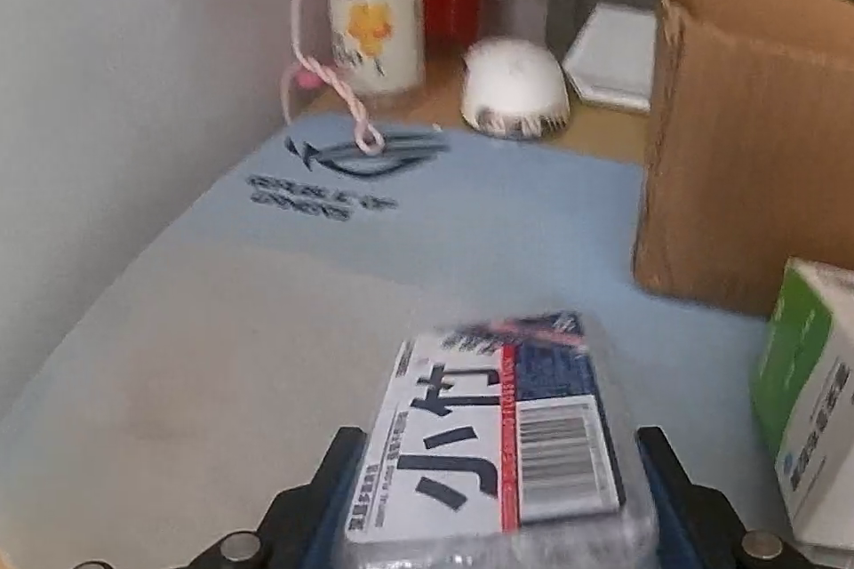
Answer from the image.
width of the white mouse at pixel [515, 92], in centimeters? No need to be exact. About 6 centimeters across.
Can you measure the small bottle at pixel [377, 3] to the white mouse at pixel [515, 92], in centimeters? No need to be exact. Close to 9 centimeters.
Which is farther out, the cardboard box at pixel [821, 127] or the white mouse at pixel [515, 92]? The white mouse sits farther back.
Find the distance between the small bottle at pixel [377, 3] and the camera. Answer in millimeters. Roughly 268 millimeters.
